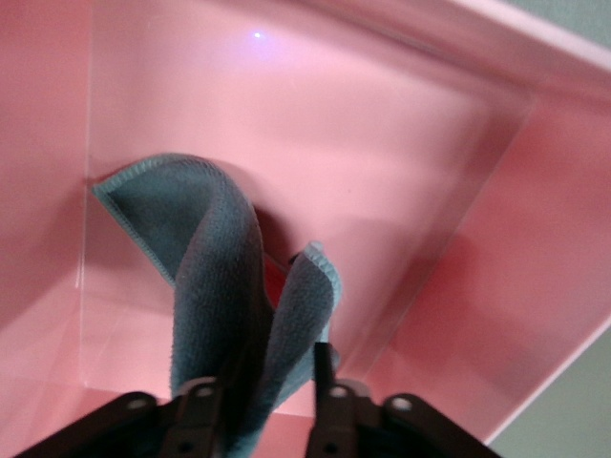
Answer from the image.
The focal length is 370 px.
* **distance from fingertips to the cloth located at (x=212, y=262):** 0.055 metres
